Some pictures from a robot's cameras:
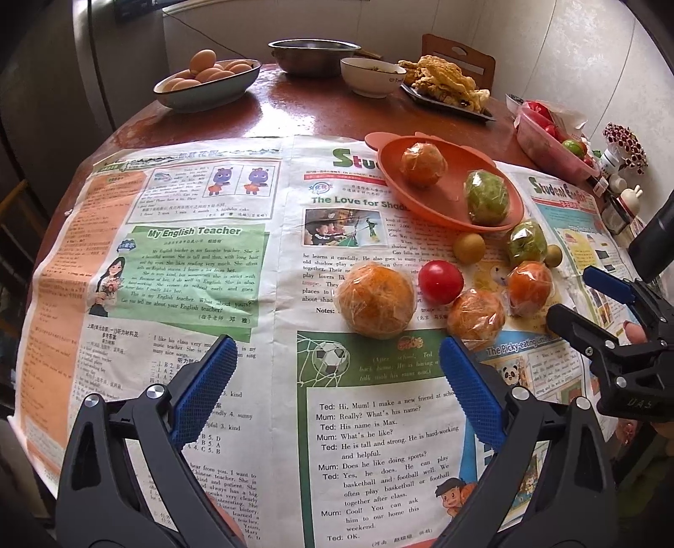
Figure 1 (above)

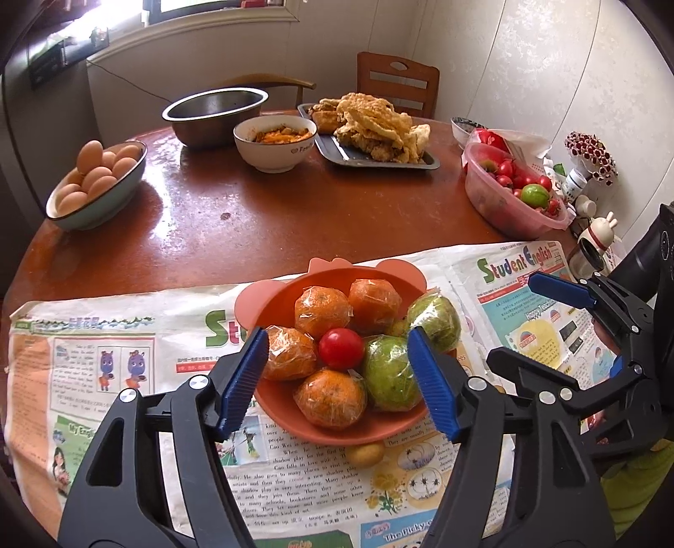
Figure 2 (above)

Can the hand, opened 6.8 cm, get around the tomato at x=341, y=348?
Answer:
yes
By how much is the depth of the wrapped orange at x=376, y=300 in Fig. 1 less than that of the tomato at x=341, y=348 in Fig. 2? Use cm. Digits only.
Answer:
3.2
